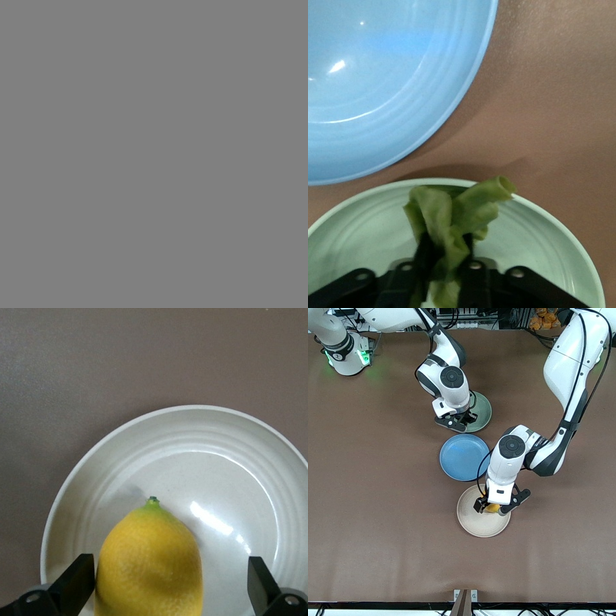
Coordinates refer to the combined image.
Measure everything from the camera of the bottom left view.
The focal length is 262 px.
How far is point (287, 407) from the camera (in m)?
0.21
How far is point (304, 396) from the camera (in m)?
0.22
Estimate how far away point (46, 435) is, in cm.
17.3
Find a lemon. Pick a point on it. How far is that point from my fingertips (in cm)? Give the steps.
Where the fingertips would meet: pixel (171, 568), depth ≈ 16.4 cm
Lemon: pixel (149, 571), depth ≈ 13.1 cm
Ahead = object depth - fingertip depth = 13.1 - 16.4 = -3.3 cm
Right of the fingertips ≈ -0.9 cm
Down from the fingertips ≈ -1.1 cm
Straight-line distance = √(ahead² + right² + down²) = √((-3.3)² + (-0.9)² + (-1.1)²) = 3.6 cm
